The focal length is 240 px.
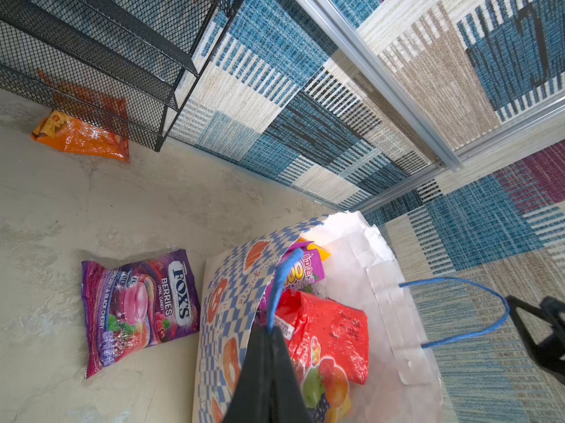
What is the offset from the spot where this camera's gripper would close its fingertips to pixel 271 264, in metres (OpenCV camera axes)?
(-0.005, 0.000, 0.138)

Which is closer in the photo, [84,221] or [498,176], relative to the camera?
[84,221]

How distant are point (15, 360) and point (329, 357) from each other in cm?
36.0

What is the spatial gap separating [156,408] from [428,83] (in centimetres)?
76.8

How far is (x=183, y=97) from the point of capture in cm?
48.9

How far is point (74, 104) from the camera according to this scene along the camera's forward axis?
0.368 meters

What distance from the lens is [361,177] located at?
84.1 cm

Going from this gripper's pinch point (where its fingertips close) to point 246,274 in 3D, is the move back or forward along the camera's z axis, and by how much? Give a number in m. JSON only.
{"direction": "forward", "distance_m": 0.162}

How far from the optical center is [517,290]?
0.638m

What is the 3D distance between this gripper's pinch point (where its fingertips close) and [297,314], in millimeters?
191

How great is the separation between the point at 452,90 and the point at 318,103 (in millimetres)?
317

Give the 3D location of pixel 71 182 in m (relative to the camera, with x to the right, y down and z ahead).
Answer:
(-0.344, -0.045, 0.361)

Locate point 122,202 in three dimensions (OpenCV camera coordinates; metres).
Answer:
(-0.287, -0.015, 0.403)

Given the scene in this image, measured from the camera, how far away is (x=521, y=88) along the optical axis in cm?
59.9

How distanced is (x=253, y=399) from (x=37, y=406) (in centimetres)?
36.8

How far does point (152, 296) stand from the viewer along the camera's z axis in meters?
0.347

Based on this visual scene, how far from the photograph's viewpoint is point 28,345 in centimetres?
26.6

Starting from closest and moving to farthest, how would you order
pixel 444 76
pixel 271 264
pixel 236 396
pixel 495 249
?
pixel 236 396
pixel 271 264
pixel 444 76
pixel 495 249

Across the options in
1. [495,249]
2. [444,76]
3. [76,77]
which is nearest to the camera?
[76,77]

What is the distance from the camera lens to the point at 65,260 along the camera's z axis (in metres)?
0.319

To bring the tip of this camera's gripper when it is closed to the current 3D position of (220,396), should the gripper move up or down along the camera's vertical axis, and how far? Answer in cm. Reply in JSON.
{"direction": "down", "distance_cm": 11.1}

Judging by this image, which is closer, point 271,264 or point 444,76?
point 271,264

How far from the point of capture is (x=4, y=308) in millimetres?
263

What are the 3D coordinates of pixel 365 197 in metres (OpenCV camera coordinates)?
(0.324, -0.055, 0.959)

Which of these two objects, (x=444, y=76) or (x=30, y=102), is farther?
(x=444, y=76)

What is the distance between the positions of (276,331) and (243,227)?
490mm

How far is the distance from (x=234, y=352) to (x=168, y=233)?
0.296m
